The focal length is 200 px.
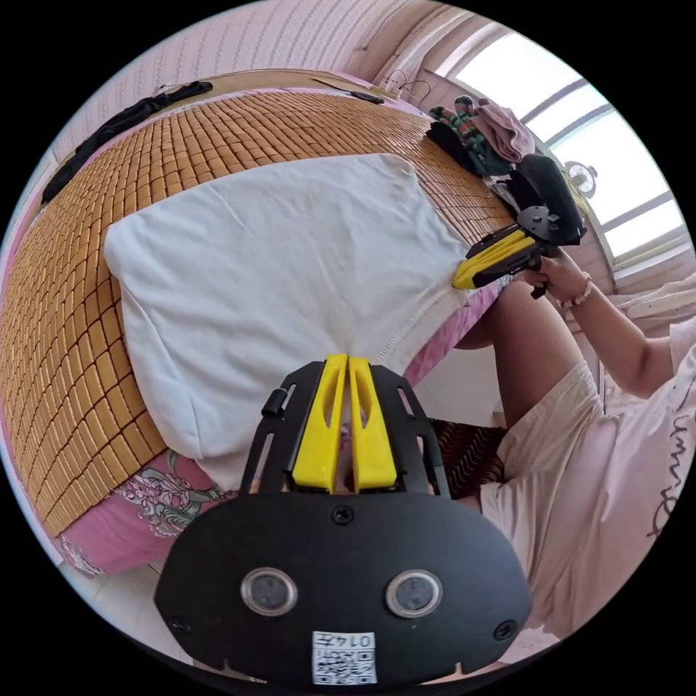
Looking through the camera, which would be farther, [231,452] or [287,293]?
[287,293]

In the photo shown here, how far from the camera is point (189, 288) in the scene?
184 mm

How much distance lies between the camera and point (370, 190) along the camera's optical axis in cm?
29.5

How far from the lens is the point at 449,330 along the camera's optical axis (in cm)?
32.7

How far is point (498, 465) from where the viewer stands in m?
0.357

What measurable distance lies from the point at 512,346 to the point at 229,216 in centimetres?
66.1

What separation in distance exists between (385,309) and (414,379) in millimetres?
115

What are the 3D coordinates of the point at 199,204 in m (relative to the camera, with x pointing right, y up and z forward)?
(-0.220, 0.219, 0.199)

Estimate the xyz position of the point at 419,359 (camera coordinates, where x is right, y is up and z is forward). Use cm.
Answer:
(10.4, -0.9, 29.6)

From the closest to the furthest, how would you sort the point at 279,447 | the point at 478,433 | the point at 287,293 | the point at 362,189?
the point at 279,447
the point at 287,293
the point at 362,189
the point at 478,433

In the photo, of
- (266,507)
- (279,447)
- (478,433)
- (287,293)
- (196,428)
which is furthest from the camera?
(478,433)

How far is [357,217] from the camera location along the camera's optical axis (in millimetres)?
272

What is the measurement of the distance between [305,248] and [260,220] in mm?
77

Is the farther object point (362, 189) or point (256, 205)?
point (362, 189)

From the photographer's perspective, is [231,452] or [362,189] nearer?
[231,452]

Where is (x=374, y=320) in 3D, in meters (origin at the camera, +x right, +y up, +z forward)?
(0.031, 0.043, 0.256)

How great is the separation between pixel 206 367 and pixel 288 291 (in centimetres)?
12.3

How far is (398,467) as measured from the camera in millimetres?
64

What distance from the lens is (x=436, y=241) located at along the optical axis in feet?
1.068

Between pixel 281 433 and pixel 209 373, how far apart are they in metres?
0.160

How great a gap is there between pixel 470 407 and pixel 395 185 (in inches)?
49.02

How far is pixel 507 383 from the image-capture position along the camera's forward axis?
0.438m

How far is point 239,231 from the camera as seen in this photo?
212 millimetres
